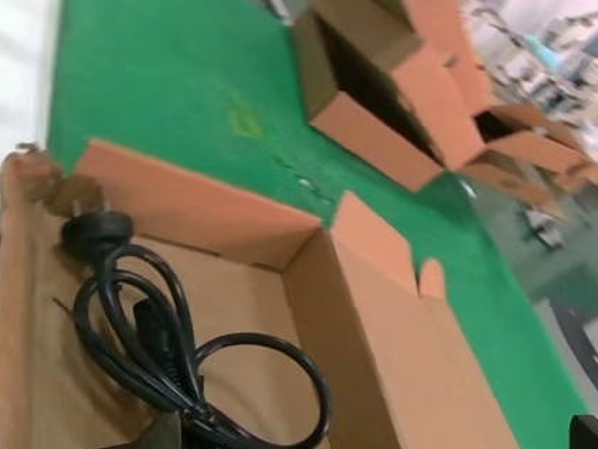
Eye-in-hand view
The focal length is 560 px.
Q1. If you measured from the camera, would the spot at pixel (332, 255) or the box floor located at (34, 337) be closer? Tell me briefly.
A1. The box floor located at (34, 337), by the look of it.

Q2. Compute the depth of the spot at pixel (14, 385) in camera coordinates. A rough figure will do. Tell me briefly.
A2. The spot at pixel (14, 385) sits about 224 millimetres away.

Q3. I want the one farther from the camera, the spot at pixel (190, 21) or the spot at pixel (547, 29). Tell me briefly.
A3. The spot at pixel (547, 29) is the farther one.

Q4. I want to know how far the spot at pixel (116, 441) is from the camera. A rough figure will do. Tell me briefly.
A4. Estimated at 269 millimetres.

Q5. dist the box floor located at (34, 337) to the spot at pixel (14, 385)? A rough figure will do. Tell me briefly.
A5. Roughly 52 millimetres in a straight line.

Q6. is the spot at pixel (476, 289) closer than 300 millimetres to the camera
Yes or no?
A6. no

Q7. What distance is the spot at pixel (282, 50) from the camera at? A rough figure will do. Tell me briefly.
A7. About 719 millimetres.

